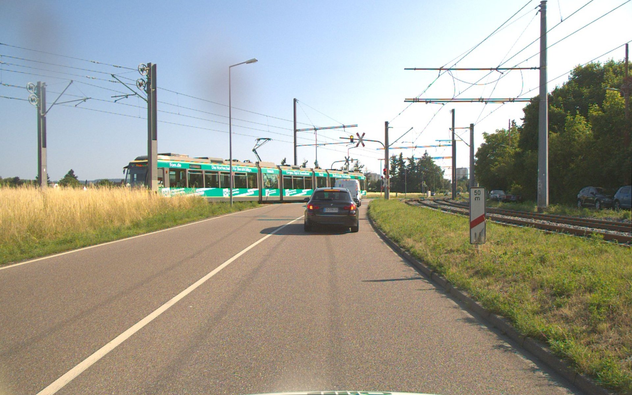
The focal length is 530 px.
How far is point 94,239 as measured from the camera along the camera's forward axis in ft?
46.4

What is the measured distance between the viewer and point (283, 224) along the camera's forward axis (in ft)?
67.3

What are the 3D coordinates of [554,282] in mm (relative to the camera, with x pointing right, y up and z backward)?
(2874, -1040, -6559)

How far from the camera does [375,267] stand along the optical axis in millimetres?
10174

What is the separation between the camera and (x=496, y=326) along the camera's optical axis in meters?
5.95

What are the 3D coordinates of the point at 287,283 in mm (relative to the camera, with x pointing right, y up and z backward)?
(-535, -1339, -8377)

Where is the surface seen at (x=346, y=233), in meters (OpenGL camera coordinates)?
(0.82, -1.22, -17.44)

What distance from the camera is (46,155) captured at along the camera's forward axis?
3187 centimetres

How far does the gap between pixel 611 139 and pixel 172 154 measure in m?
30.0

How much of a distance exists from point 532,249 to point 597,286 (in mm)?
2787

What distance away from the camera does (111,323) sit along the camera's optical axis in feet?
19.5

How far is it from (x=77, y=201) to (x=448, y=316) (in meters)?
16.2

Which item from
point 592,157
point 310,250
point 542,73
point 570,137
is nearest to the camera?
point 310,250

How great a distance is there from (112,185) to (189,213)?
16.0 ft

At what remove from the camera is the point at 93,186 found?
22082 millimetres

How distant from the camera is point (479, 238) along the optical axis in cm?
963

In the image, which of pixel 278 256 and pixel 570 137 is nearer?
pixel 278 256

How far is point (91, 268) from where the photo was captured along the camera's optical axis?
32.0 feet

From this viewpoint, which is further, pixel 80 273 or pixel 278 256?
pixel 278 256

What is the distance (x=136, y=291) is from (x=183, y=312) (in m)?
1.60

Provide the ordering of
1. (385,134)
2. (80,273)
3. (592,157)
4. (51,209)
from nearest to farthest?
(80,273) < (51,209) < (592,157) < (385,134)

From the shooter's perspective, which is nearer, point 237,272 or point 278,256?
point 237,272

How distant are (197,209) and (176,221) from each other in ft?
19.5
